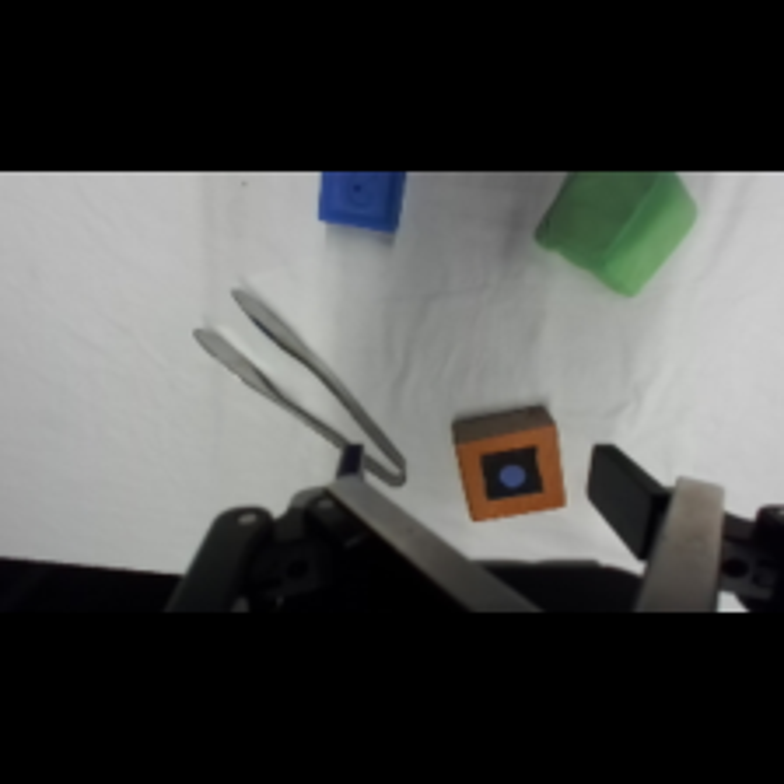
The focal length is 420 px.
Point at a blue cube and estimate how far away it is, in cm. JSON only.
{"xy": [362, 197], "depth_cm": 29.2}
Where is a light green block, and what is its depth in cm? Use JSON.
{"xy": [617, 225], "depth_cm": 30.2}
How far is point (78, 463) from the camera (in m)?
0.435
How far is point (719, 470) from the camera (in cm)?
41.2
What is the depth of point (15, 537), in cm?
47.2
